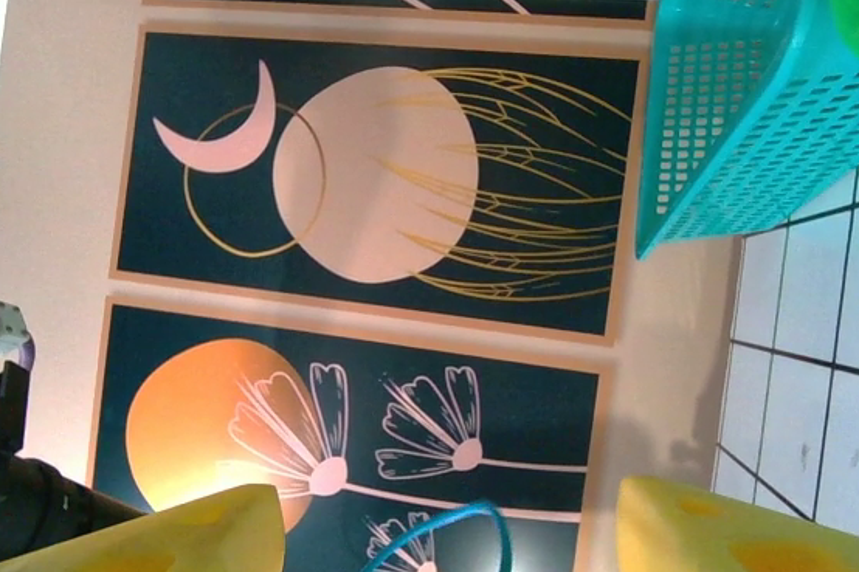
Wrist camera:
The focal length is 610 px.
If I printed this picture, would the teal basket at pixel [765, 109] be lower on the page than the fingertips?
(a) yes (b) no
b
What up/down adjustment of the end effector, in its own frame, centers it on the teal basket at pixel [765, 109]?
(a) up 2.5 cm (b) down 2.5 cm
a
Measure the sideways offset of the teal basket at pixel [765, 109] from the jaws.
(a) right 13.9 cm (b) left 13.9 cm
a
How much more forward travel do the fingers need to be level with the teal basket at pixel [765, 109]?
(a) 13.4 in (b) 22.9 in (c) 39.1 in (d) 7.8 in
d
